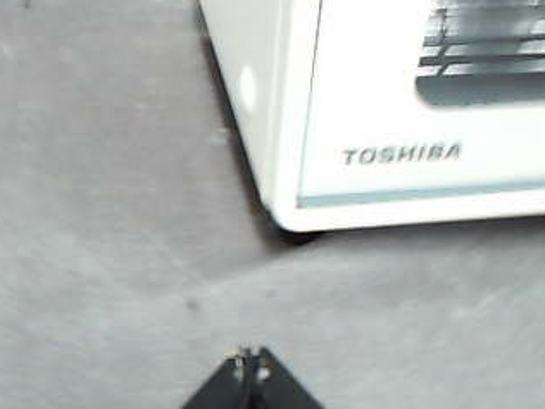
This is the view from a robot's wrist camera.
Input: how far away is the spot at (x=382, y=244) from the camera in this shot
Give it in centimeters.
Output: That's 30.3 cm.
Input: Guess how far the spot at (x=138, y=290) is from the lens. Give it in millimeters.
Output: 272 mm, roughly.
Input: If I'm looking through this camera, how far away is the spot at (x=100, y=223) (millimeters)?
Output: That's 297 mm.
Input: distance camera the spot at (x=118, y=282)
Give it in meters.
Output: Estimated at 0.274 m.
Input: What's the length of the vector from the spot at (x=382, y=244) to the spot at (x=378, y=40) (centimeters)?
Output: I get 10.0 cm.
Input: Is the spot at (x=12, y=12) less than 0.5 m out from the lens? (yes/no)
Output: Yes
